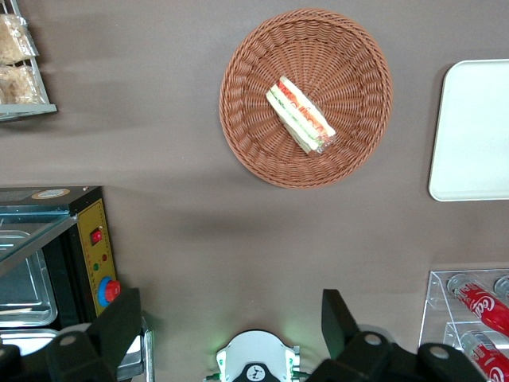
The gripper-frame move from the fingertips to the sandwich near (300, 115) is 8.4 cm to the right, 12.2 cm up and 35.6 cm forward.
